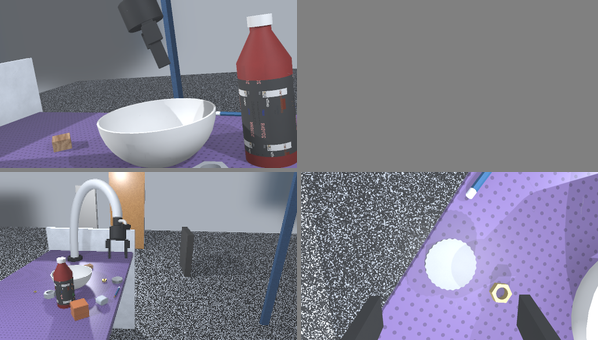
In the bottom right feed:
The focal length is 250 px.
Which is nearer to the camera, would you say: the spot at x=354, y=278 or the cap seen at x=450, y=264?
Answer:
The cap seen at x=450, y=264.
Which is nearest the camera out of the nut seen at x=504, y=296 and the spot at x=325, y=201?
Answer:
The nut seen at x=504, y=296.
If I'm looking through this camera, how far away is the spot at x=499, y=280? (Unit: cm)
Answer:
26.6 cm.
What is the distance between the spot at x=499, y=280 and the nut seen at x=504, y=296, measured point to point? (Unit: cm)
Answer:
1.8 cm.
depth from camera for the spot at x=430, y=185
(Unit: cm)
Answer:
89.5 cm.
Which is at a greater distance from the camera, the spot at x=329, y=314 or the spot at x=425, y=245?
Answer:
The spot at x=329, y=314.
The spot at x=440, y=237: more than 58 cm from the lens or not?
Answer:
No.
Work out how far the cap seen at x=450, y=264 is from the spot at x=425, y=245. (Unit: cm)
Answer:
3.4 cm.
